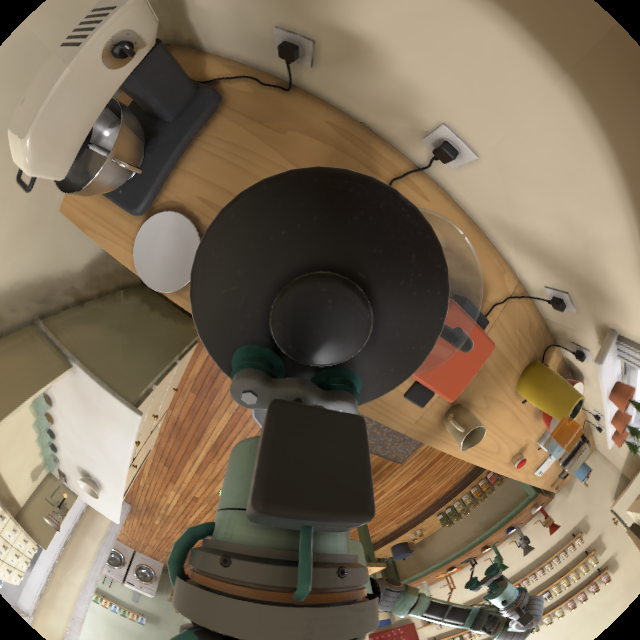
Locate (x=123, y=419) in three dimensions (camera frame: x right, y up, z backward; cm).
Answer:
(-65.4, -33.1, -62.2)

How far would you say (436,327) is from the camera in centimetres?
13.6

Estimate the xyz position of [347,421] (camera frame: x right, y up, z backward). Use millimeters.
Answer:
(8, -31, -73)

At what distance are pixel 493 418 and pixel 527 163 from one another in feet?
2.668

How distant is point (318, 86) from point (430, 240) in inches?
20.43

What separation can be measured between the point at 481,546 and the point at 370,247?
2713mm

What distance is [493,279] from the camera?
56.3cm

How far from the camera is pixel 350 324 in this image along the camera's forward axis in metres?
0.118

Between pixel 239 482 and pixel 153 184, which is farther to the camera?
pixel 153 184

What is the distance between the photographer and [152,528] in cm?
214.4

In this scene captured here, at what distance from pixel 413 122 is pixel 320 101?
22.4 cm

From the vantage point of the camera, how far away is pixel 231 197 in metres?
0.467

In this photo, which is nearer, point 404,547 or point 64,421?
point 64,421

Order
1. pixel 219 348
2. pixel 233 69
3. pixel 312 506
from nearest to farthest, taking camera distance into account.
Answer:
pixel 312 506 < pixel 219 348 < pixel 233 69

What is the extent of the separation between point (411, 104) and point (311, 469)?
48.7cm

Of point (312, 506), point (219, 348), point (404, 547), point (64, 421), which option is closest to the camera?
point (312, 506)

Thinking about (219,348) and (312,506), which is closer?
(312,506)

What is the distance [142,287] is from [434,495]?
330.8 cm

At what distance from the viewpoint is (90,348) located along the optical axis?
672 mm

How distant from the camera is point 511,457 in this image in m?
0.815

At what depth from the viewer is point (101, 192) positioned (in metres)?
0.315

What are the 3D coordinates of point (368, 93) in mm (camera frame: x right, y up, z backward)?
(88, 411, -325)

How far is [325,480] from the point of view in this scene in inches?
2.15
